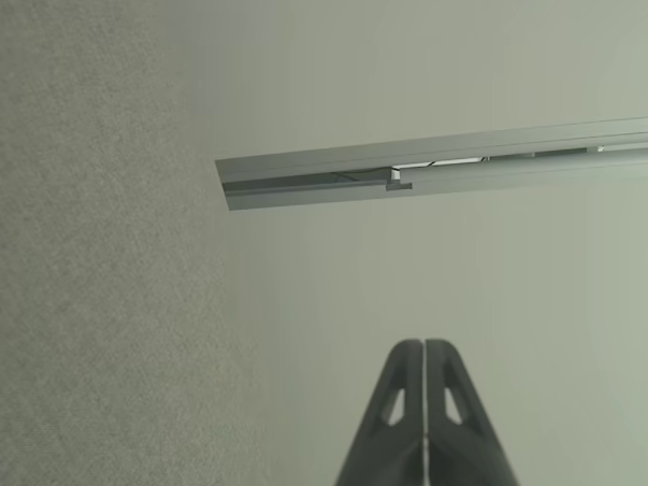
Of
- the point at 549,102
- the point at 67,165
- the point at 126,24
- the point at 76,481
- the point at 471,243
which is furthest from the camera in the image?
the point at 471,243

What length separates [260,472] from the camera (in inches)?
14.79

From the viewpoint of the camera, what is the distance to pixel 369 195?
72.5 centimetres

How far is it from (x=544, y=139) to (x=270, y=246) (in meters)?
0.40

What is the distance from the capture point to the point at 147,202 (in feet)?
0.93

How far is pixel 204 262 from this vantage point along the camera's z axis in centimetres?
34.2

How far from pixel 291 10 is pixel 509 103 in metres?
0.28

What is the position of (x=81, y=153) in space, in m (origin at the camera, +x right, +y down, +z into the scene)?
(-0.096, -0.035, 0.240)

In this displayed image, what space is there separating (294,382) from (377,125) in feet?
1.36

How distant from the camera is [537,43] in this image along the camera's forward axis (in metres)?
0.62

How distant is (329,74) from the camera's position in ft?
2.19

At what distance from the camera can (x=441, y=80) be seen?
0.65 meters

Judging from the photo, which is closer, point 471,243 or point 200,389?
point 200,389

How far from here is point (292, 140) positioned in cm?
70.2

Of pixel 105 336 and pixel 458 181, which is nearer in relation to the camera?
pixel 105 336

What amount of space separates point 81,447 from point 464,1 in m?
0.60

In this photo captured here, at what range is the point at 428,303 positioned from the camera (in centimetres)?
76.3

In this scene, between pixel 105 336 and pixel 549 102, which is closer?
pixel 105 336

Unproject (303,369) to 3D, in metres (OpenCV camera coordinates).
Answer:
(-0.031, 0.197, 0.827)

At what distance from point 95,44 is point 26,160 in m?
0.08

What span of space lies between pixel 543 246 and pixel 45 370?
65.2 centimetres

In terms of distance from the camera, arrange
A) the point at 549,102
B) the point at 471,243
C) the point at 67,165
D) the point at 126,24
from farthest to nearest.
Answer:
the point at 471,243 → the point at 549,102 → the point at 126,24 → the point at 67,165

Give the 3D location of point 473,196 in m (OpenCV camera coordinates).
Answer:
(0.203, -0.066, 0.704)
